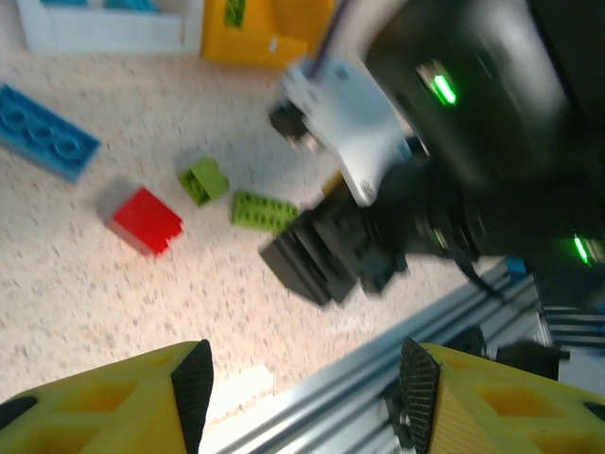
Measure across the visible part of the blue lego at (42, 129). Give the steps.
Physical size ≈ 3.4 cm
Edges: (25, 157), (53, 112)
Size in pixels = √((53 − 25)² + (157 − 112)²) = 53 px
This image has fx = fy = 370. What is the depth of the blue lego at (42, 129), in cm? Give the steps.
Distance = focal length × physical size / size in pixels = 370 × 3.4 / 53 = 23.7 cm
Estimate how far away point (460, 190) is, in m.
0.160
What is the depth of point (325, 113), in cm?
18.2
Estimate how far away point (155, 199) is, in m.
0.262
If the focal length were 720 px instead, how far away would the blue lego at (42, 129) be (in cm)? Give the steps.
Distance = focal length × physical size / size in pixels = 720 × 3.4 / 53 = 46.2 cm
